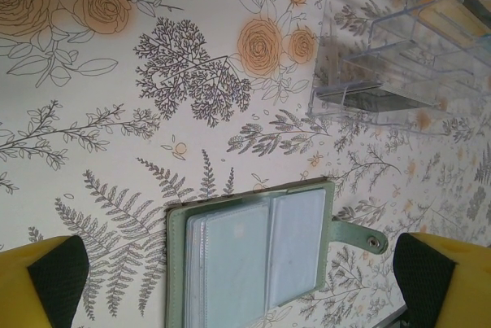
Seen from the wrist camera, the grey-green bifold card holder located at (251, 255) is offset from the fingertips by 11 mm right.
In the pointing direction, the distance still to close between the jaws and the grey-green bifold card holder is 100 mm.
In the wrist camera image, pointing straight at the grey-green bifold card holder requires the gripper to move down.
